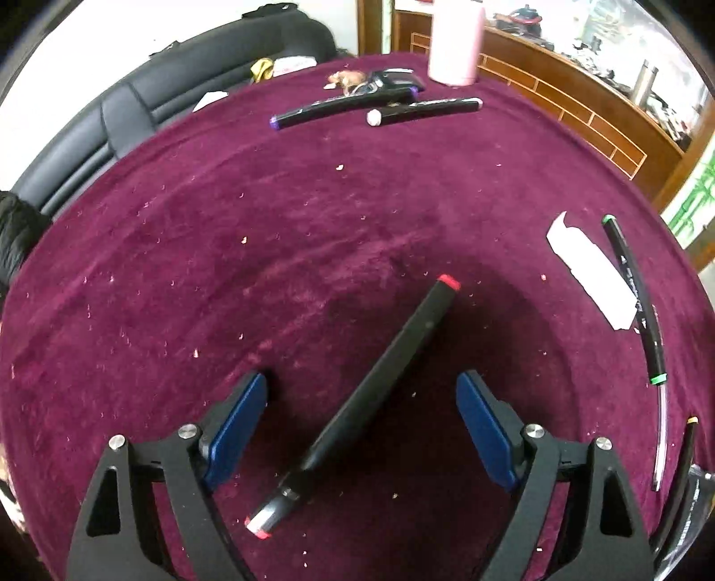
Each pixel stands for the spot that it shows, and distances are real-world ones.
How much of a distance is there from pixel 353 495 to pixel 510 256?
15.6 cm

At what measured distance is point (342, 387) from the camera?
11.9 centimetres

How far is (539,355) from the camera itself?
12.2 centimetres

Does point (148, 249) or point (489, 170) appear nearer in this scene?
point (148, 249)

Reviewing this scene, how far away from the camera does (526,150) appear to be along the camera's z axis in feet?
0.67

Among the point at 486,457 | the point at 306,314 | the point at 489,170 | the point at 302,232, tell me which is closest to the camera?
the point at 486,457

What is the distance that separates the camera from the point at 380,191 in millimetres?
171

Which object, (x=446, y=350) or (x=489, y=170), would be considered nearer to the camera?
(x=446, y=350)

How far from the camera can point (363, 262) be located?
0.15 meters

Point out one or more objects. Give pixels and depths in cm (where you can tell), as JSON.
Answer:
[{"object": "maroon tablecloth", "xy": [224, 268], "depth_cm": 14.8}, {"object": "black sofa", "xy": [134, 116]}]

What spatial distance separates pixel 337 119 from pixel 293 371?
0.22 metres

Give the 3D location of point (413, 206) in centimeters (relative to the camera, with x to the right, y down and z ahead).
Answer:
(3.5, -6.1, 16.5)

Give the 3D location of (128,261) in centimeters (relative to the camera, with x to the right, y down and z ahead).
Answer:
(-17.7, -3.1, 15.5)

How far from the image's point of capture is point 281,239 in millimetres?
156

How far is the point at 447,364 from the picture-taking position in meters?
0.12

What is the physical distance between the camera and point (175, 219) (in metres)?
0.17

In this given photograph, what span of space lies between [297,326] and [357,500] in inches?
3.45

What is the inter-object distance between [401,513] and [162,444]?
0.324ft
